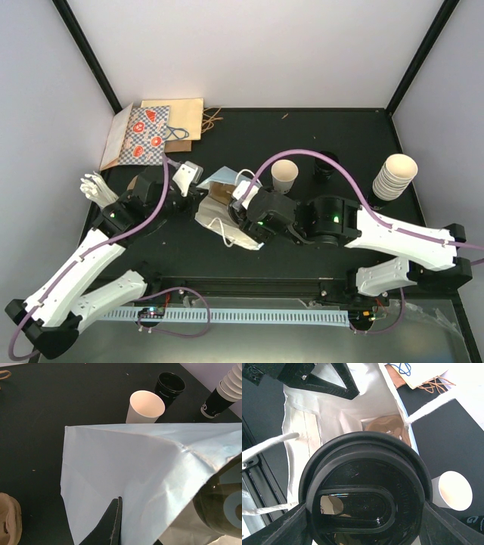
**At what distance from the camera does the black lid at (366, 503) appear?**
94 mm

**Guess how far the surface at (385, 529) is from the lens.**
93 mm

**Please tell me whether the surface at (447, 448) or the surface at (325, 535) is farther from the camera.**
the surface at (447, 448)

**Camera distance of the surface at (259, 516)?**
330 mm

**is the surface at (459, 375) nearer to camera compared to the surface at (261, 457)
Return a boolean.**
false

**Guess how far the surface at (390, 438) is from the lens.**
91 mm

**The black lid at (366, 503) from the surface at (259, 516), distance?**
350 mm

